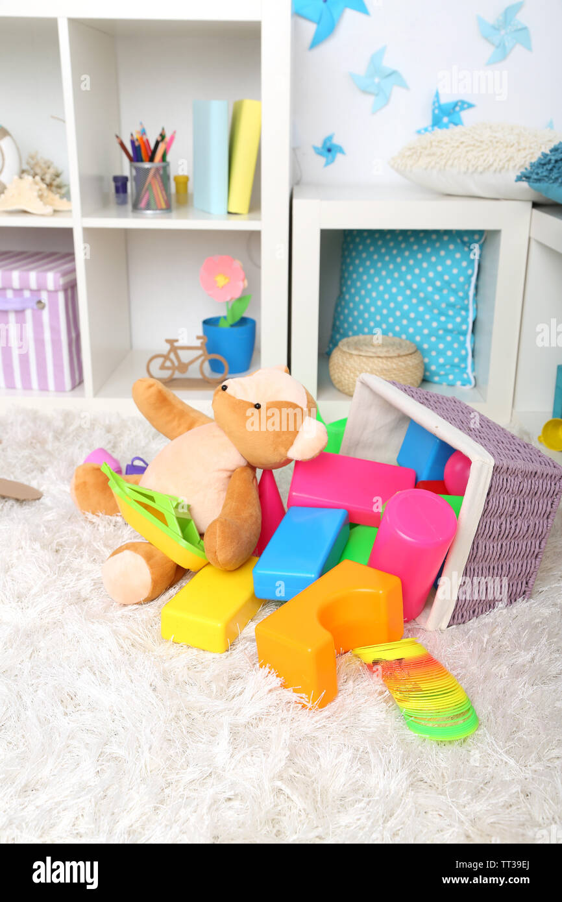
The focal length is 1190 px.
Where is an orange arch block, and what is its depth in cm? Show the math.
Pixel: (329, 627)
Edges: (272, 668), (396, 576)
Size in the image = √((396 - 272)² + (668 - 576)²) = 154 px
Real size ≈ 17.9 cm
Distance = focal length × real size / size in the image = 1190 × 17.9 / 154 = 138.3 cm
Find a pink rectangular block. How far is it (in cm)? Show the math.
Pixel: (348, 485)
Edges: (291, 483), (412, 487)
Size in the image = √((412 - 291)² + (487 - 483)²) = 121 px
Real size ≈ 16.1 cm
Distance = focal length × real size / size in the image = 1190 × 16.1 / 121 = 158.3 cm
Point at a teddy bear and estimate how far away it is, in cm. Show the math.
Pixel: (207, 471)
Edges: (103, 581), (296, 381)
Size in the image = √((296 - 103)² + (581 - 381)²) = 278 px
Real size ≈ 35.7 cm
Distance = focal length × real size / size in the image = 1190 × 35.7 / 278 = 152.8 cm
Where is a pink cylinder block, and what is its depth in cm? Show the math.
Pixel: (414, 543)
Edges: (404, 621), (420, 489)
Size in the image = √((420 - 404)² + (621 - 489)²) = 133 px
Real size ≈ 15.9 cm
Distance = focal length × real size / size in the image = 1190 × 15.9 / 133 = 142.3 cm
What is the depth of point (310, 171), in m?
2.307
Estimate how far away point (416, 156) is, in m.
2.032
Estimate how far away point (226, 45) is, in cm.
223.4
